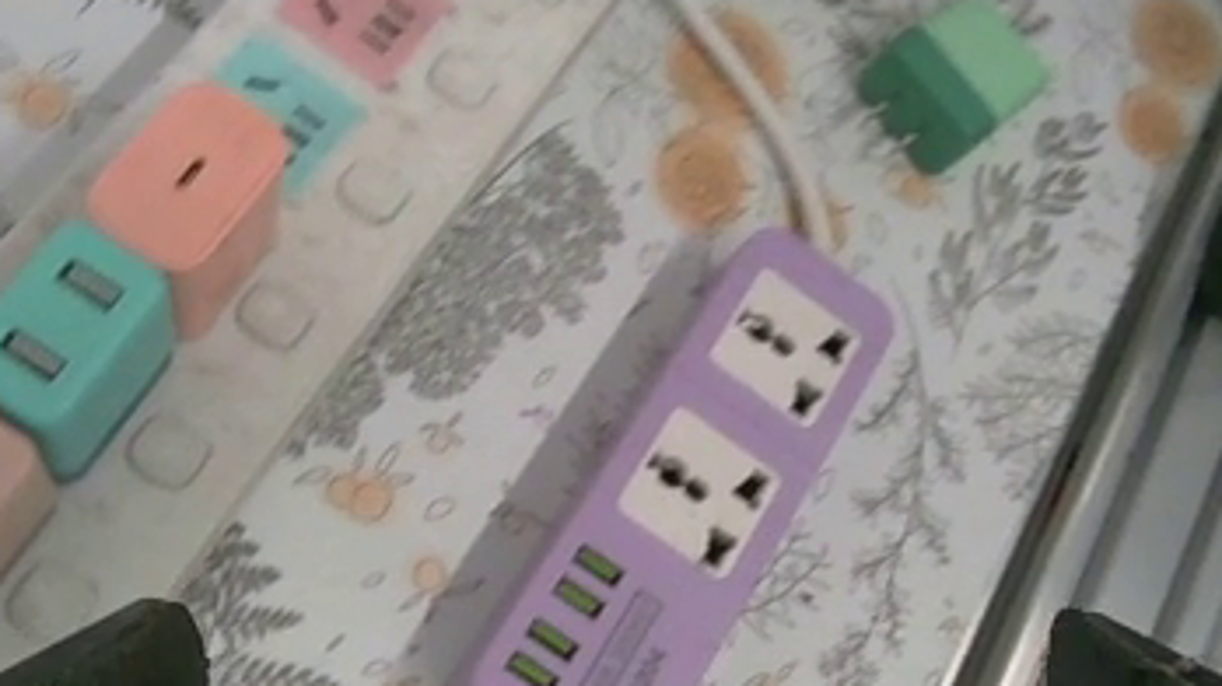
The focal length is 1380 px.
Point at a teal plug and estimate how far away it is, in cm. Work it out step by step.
Location: (64, 355)
Edges: (10, 418), (146, 262)
Span in pixels = √((146 - 10)² + (418 - 262)²) = 207 px
Real span ≈ 4.0 cm
Distance from the camera = focal length × real span / span in pixels = 1380 × 4.0 / 207 = 26.7 cm
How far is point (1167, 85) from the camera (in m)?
0.482
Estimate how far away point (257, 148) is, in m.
0.290
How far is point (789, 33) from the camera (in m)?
0.435
